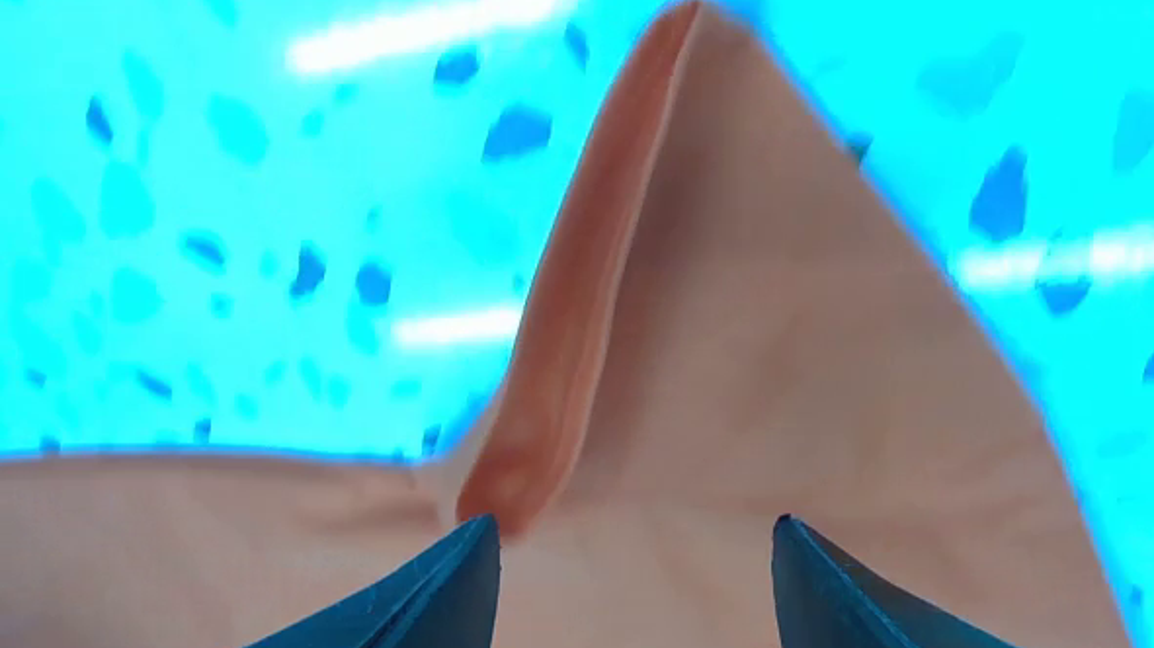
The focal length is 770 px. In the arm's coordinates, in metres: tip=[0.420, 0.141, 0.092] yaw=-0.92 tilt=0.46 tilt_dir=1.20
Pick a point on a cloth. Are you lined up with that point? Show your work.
Cloth: pixel (744, 350)
Spot straight below the gripper: (704, 379)
Error right in the picture: about 0.011 m
Error up in the picture: about 0.010 m
Picture right, in the arm's axes = (cos(yaw), sin(yaw)) = (cos(-0.92), sin(-0.92)) = (0.606, -0.796)
Picture up, in the arm's axes = (-sin(yaw), cos(yaw)) = (0.796, 0.606)
Move = error right * picture right + error up * picture up = 0.011 * (0.606, -0.796) + 0.010 * (0.796, 0.606) = (0.015, -0.003) m
Target = tip + move = (0.420, 0.141) + (0.015, -0.003) = (0.435, 0.138) m
Distance to move = sqrt(0.015^2 + (-0.003)^2) = 0.015 m
Lined up (within 0.02 m)? 0.015 < 0.02, so yes
